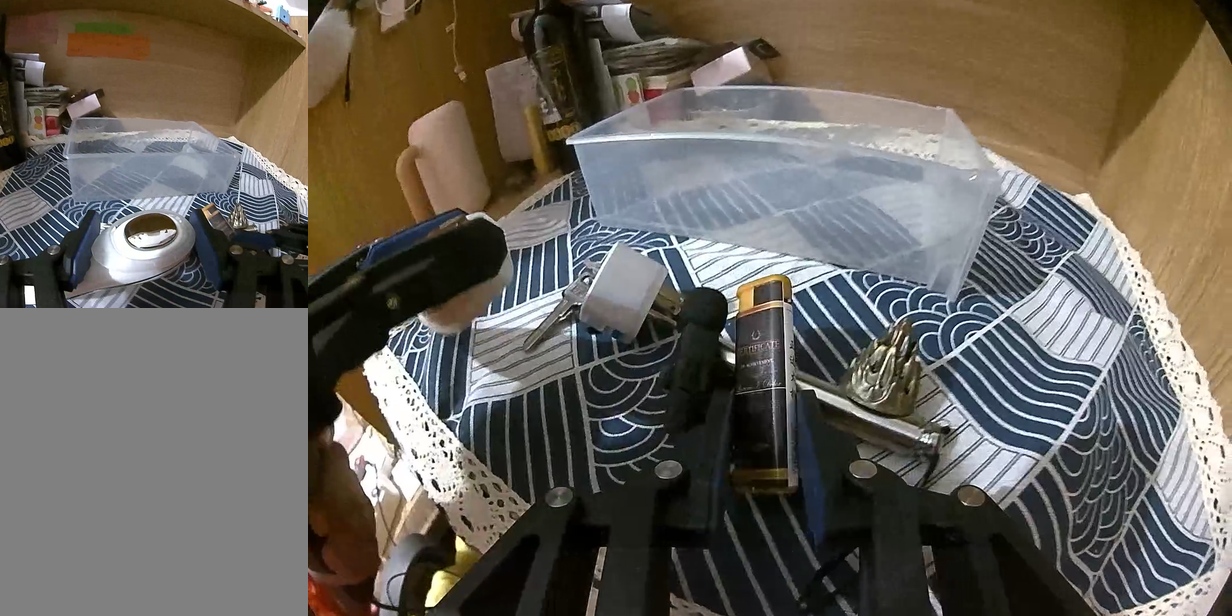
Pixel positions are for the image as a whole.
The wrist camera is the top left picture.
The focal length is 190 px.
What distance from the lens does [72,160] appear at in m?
0.196

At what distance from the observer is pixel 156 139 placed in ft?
1.432

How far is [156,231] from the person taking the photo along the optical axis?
9.6 centimetres

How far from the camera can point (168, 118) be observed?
51.6 centimetres

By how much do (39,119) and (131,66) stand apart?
0.253m

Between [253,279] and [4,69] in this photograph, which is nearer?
[253,279]

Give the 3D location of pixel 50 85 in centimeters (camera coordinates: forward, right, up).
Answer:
(35.4, -23.2, 16.1)

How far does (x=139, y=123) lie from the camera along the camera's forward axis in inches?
14.82

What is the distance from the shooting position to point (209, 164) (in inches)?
10.29

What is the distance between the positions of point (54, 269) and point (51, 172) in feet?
0.824

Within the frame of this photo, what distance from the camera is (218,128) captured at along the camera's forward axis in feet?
1.870

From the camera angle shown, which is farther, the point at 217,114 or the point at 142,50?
the point at 217,114

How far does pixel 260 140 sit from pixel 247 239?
0.384m

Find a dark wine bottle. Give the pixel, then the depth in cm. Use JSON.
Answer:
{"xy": [0, 98], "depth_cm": 21.6}

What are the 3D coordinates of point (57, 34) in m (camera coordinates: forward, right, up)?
(0.336, -0.228, 0.295)

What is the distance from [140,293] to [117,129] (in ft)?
1.018

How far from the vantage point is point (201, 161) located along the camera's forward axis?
0.831 feet

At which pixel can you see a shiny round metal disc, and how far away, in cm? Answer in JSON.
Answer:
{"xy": [145, 243], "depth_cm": 8.7}

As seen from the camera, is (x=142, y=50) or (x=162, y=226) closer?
(x=162, y=226)
